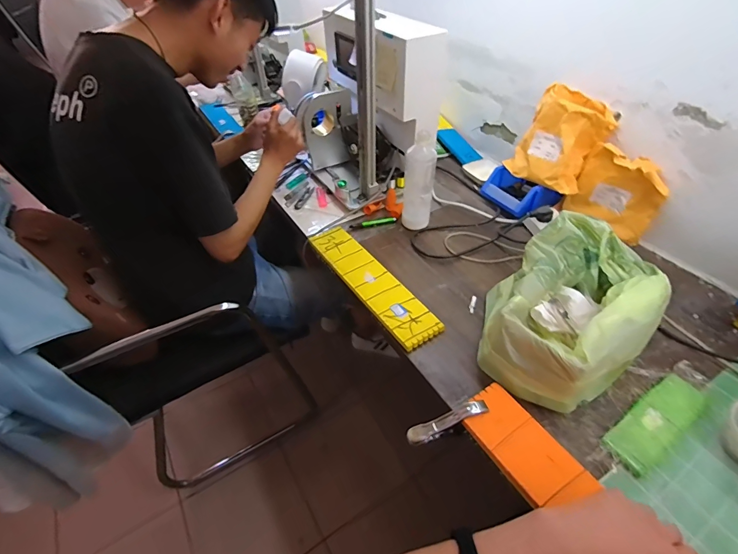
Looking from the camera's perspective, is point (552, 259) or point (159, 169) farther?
point (159, 169)

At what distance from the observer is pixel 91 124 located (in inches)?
25.27

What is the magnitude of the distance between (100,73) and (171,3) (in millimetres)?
192

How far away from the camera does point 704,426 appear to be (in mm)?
495

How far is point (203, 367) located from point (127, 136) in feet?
1.806

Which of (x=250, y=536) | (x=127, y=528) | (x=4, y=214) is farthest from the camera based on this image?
(x=127, y=528)

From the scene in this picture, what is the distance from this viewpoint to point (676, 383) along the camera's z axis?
0.536 meters

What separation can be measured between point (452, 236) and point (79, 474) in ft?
3.085

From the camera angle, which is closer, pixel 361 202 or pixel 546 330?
pixel 546 330

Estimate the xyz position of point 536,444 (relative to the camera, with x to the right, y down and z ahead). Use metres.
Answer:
(0.219, 0.220, 0.473)

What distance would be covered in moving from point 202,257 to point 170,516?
1.187 meters

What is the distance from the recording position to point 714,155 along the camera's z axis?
2.080 ft

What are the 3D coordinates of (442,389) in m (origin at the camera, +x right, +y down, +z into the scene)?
(0.112, 0.173, 0.560)

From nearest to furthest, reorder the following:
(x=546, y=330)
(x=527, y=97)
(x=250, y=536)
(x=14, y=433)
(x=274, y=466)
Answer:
(x=546, y=330)
(x=14, y=433)
(x=527, y=97)
(x=250, y=536)
(x=274, y=466)

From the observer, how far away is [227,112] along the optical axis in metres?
1.288

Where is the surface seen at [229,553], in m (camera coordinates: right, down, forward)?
(-0.368, 0.735, 0.970)

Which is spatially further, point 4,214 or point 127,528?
point 127,528

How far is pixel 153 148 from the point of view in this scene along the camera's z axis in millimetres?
681

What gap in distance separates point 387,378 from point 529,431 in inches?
30.43

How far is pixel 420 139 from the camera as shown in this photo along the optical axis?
0.723m

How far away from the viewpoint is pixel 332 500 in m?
1.052

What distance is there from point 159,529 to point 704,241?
182.2 cm

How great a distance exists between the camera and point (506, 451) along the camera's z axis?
0.466m
